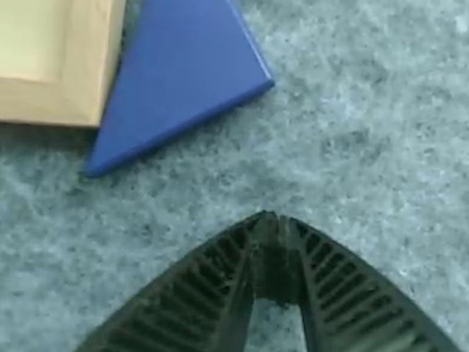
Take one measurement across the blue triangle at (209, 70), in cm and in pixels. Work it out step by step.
Actual size ≈ 3.3 cm
Edges: (128, 40), (265, 91)
Size in the image = √((265 - 128)² + (91 - 40)²) = 146 px
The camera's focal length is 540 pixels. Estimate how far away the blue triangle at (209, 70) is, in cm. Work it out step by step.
Depth = focal length · actual size / size in the image = 540 · 3.3 / 146 = 12.2 cm
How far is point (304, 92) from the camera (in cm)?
13.2
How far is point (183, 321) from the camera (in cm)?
8.9
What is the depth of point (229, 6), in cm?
12.5
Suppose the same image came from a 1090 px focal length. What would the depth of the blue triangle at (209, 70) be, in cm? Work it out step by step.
Depth = focal length · actual size / size in the image = 1090 · 3.3 / 146 = 24.6 cm
